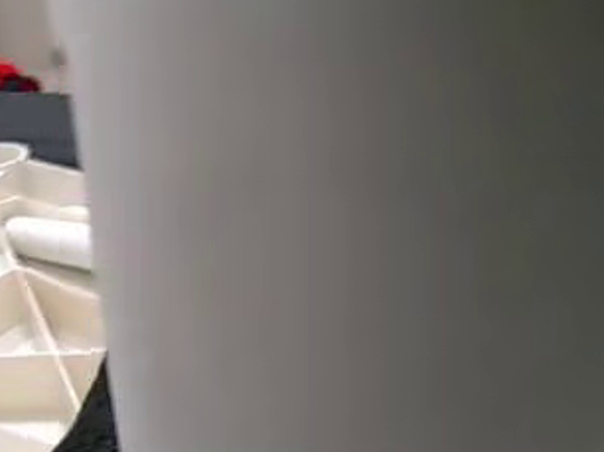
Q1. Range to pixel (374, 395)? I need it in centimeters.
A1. Roughly 4.8 cm.

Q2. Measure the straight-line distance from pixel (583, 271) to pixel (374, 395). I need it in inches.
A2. Looks like 0.6 in.

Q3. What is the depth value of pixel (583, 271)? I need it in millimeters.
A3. About 45 mm from the camera.

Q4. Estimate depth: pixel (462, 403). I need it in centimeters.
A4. Somewhere near 4.8 cm.

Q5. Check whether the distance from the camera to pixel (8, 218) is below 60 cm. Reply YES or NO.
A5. YES

